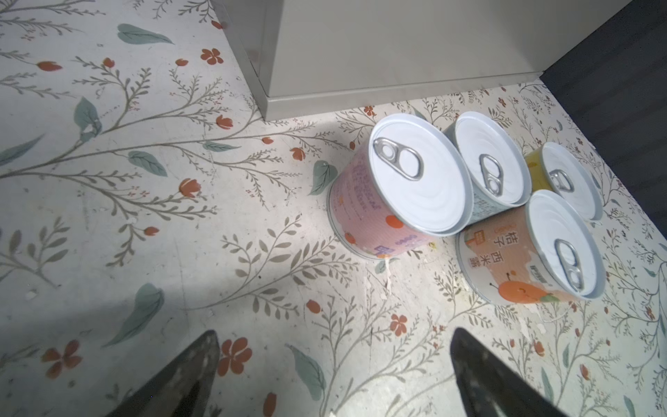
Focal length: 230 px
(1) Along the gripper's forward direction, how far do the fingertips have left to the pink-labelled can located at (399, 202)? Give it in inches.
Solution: 2 in
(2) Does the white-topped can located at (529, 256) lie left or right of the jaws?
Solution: right
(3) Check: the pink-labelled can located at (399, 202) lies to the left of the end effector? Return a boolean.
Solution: false
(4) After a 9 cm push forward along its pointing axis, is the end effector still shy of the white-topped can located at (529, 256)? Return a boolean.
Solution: false
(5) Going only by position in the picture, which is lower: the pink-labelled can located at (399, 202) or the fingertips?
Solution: the fingertips
